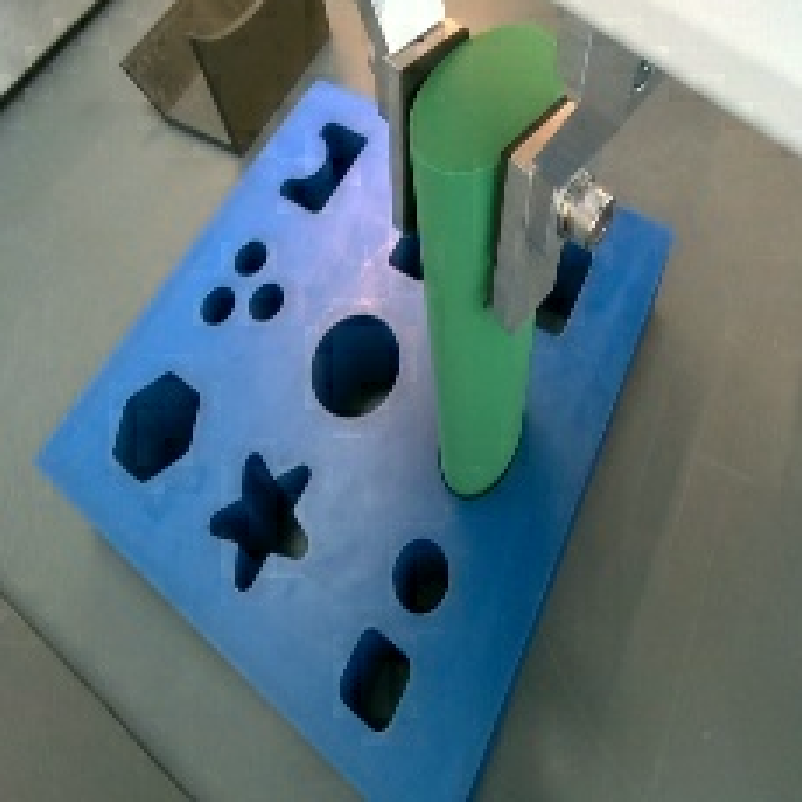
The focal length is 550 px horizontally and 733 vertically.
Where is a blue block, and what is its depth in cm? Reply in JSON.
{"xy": [383, 614], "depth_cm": 21.3}
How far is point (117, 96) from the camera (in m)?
0.456
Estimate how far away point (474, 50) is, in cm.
13.6
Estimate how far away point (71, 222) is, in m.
0.401
